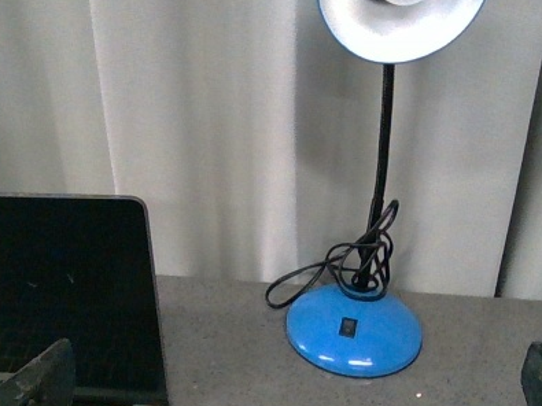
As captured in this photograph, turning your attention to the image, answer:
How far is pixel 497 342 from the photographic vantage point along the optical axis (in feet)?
1.836

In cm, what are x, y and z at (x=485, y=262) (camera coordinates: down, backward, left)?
(6.6, -61.1, -23.6)

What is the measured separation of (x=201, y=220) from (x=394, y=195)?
0.218 meters

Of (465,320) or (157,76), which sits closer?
(157,76)

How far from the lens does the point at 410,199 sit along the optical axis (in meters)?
0.587

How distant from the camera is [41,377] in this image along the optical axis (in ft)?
0.269

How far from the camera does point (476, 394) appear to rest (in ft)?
1.621

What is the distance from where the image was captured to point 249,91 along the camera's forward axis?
1.843 feet

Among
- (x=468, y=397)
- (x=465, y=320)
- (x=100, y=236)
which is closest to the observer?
(x=100, y=236)

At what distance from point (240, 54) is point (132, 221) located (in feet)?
0.843

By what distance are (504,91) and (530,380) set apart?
473mm

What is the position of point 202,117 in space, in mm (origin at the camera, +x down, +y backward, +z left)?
(-90, -581, 73)

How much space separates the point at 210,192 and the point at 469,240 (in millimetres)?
290

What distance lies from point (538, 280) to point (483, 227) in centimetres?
10.0

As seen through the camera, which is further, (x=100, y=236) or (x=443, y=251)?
(x=443, y=251)

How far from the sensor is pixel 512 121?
1.743ft

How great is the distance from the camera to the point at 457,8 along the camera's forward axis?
1.265 ft

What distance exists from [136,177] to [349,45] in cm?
29.2

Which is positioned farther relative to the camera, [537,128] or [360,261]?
[360,261]

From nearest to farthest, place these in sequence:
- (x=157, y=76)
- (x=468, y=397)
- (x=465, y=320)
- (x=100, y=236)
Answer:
1. (x=100, y=236)
2. (x=468, y=397)
3. (x=157, y=76)
4. (x=465, y=320)

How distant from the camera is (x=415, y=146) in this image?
0.560 m

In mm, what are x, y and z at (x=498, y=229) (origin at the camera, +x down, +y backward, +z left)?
(29, -589, -241)

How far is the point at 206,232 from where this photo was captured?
0.642 m
